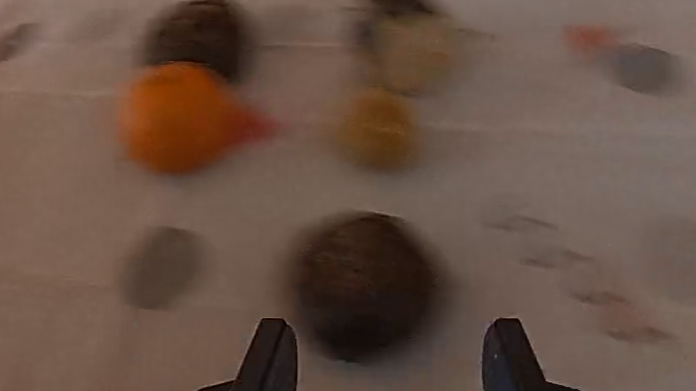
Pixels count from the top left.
Could you say which is larger in real life, the small yellow fruit at <377, 134> or the orange at <181, 116>?
the orange
If the robot picked up the orange at <181, 116>, would it need to carry it left or right to reach the small yellow fruit at <377, 134>?
right
Horizontal direction for moving the dark round fruit at <365, 283> to the orange at <181, 116>? (left/right)
left
If you start at the orange at <181, 116> and move toward the dark round fruit at <365, 283> in the picture, do you go down or up?
down
If the robot picked up the dark round fruit at <365, 283>, which way would it have to carry it in the image to reach the small yellow fruit at <377, 134>, down or up?
up
